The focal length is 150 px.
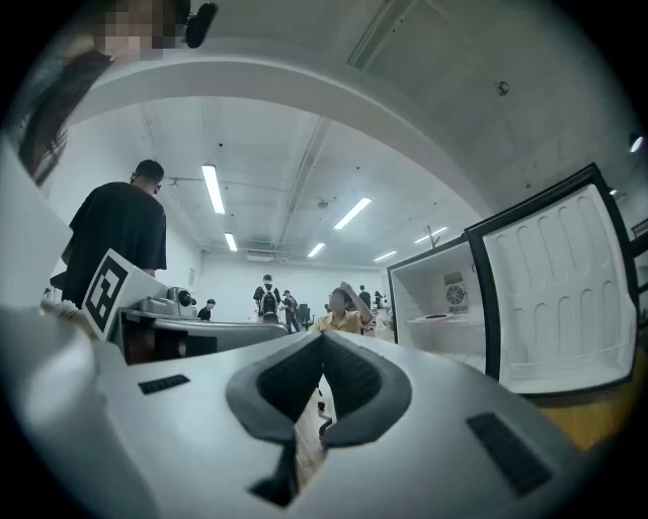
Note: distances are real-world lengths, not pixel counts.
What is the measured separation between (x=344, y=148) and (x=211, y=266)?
5253 mm

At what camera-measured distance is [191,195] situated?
2576 mm

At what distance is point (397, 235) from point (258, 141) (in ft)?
16.179

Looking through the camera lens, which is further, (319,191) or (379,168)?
(319,191)

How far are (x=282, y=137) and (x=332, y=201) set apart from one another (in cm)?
184.0

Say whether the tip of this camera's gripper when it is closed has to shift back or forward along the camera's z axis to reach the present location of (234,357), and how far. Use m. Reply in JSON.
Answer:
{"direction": "back", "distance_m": 0.047}

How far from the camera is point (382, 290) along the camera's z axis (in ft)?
17.877

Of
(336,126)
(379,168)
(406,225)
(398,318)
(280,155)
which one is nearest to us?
(398,318)

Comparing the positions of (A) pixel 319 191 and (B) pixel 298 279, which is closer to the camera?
(A) pixel 319 191

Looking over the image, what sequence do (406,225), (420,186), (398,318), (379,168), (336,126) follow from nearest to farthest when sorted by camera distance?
(398,318), (336,126), (379,168), (420,186), (406,225)

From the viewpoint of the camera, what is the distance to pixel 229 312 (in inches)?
165.63

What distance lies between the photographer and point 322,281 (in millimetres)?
5260

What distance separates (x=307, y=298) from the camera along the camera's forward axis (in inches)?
194.04

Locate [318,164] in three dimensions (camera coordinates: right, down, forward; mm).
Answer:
(-109, -1702, 2566)

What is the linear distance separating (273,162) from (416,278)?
273.6 centimetres

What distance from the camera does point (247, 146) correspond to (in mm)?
1968

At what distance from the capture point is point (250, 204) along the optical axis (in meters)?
3.236

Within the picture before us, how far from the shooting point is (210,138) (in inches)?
65.44

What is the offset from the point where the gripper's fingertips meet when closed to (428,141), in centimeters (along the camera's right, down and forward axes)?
(83.5, -97.1, 79.3)

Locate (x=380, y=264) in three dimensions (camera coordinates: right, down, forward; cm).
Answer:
(216.8, 26.6, 573.3)

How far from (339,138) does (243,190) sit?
211.7 centimetres

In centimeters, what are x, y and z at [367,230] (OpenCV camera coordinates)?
(134.9, -84.2, 469.8)

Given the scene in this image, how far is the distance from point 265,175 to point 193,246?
11.610ft

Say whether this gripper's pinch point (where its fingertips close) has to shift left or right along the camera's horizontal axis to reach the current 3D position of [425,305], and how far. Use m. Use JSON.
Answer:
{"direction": "right", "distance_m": 0.515}

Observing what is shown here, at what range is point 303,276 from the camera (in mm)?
5193

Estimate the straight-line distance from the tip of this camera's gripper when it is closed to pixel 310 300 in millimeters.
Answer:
5018

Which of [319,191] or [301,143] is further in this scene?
[319,191]
